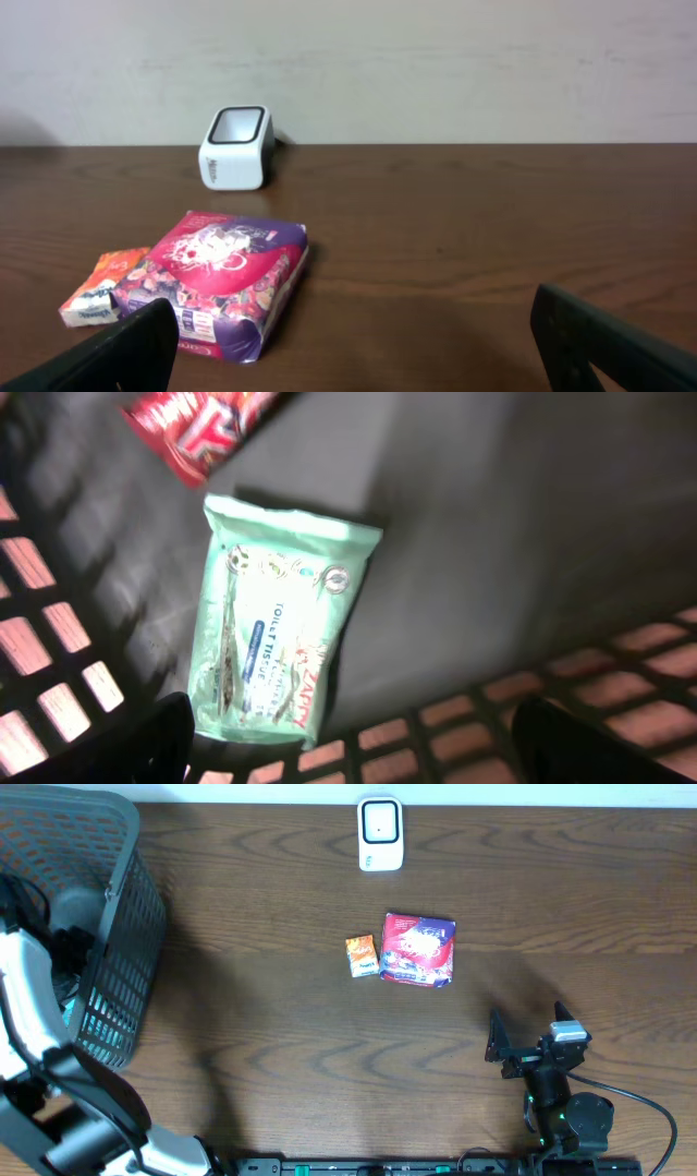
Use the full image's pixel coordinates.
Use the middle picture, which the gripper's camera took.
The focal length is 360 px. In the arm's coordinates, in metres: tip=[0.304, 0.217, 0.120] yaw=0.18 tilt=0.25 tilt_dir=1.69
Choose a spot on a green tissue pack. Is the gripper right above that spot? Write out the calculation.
Green tissue pack: at (277, 627)
Spot straight below the gripper: (346, 617)
Offset right in the picture ≈ -0.035 m
Offset up in the picture ≈ -0.003 m
Picture right, in the arm's axes = (cos(yaw), sin(yaw)) = (cos(0.18), sin(0.18)) = (0.984, 0.179)
Picture up, in the arm's axes = (-sin(yaw), cos(yaw)) = (-0.179, 0.984)
Move = offset right · picture right + offset up · picture up = -0.035 · (0.984, 0.179) + (-0.003) · (-0.179, 0.984) = (-0.034, -0.009) m
Target = tip + move = (0.304, 0.217) + (-0.034, -0.009) = (0.270, 0.208) m
Distance to move = √((-0.034)² + (-0.009)²) = 0.035 m
Lined up (within 0.02 m)? 0.035 ≥ 0.02, so no
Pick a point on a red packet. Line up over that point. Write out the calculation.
Red packet: at (201, 424)
Spot straight below the gripper: (346, 617)
Offset right in the picture ≈ -0.067 m
Offset up in the picture ≈ 0.092 m
Picture right, in the arm's axes = (cos(yaw), sin(yaw)) = (cos(0.18), sin(0.18)) = (0.984, 0.179)
Picture up, in the arm's axes = (-sin(yaw), cos(yaw)) = (-0.179, 0.984)
Move = offset right · picture right + offset up · picture up = -0.067 · (0.984, 0.179) + 0.092 · (-0.179, 0.984) = (-0.082, 0.079) m
Target = tip + move = (0.304, 0.217) + (-0.082, 0.079) = (0.222, 0.296) m
Distance to move = √((-0.082)² + 0.079²) = 0.114 m
Lined up to begin with (within 0.02 m)? 0.114 ≥ 0.02, so no
